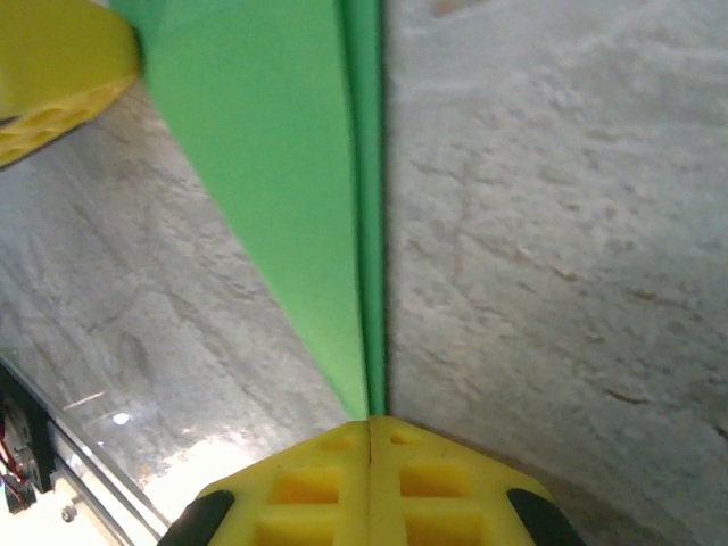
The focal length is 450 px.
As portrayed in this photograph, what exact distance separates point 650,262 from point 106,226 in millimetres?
174

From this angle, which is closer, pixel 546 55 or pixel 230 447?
pixel 546 55

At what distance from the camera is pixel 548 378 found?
0.075m

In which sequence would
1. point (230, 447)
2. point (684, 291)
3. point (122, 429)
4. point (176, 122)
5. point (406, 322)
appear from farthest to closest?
point (122, 429) > point (230, 447) > point (176, 122) > point (406, 322) > point (684, 291)

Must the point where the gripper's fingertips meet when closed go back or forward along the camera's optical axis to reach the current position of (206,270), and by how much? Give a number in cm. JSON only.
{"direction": "forward", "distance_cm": 3.8}

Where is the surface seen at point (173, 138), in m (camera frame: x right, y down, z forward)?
(-0.055, -0.039, 0.126)

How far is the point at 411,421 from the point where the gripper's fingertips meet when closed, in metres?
0.010

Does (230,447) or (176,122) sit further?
(230,447)

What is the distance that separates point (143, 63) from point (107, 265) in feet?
0.277

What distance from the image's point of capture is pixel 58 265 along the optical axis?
0.684ft

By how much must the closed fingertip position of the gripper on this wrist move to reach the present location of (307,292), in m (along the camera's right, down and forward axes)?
(-0.014, -0.031, 0.007)

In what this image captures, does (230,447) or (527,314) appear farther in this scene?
(230,447)

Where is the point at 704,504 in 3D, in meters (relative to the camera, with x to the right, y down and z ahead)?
(0.050, 0.034, 0.065)

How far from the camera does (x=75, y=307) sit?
20.8cm

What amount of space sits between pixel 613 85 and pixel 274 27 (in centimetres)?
6.4

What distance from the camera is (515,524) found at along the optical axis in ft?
0.182

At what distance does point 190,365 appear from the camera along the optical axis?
0.498 feet

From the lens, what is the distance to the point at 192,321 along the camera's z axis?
0.144 metres

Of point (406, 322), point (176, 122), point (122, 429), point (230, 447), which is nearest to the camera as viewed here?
point (406, 322)

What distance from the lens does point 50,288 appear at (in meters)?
0.224

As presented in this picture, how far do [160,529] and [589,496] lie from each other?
207 mm

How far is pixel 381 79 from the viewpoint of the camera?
8.1 centimetres

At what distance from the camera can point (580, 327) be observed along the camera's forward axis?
0.070 metres

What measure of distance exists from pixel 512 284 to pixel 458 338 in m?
0.016

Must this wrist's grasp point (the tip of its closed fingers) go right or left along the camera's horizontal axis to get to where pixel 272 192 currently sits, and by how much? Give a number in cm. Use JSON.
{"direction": "left", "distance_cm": 2.2}

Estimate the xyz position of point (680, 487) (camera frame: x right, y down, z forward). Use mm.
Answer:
(48, 32, 67)
